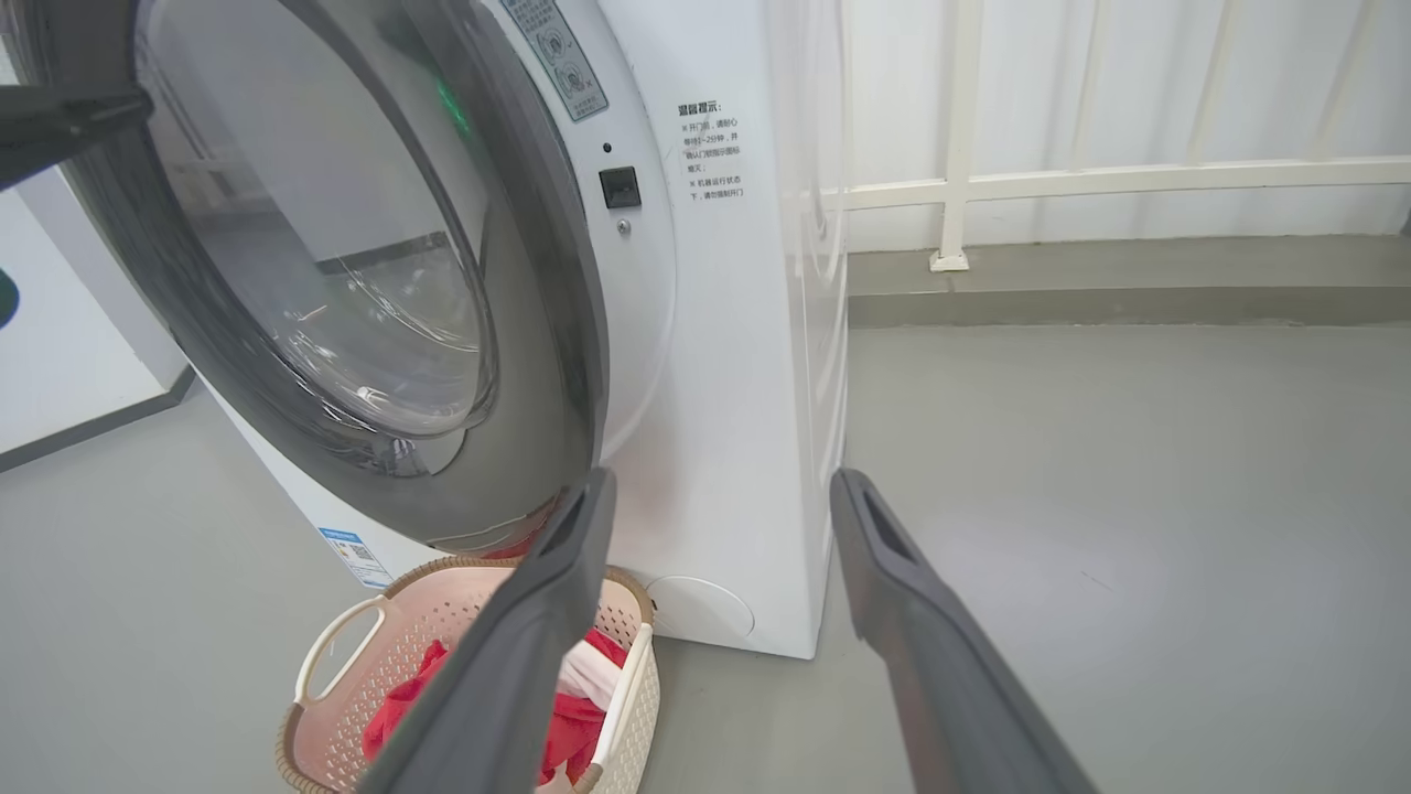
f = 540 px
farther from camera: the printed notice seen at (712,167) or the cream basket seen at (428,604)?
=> cream basket
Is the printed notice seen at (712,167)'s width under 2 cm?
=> no
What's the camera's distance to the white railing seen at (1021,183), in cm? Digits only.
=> 105.2
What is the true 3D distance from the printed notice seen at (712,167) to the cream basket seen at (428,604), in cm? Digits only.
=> 52.8
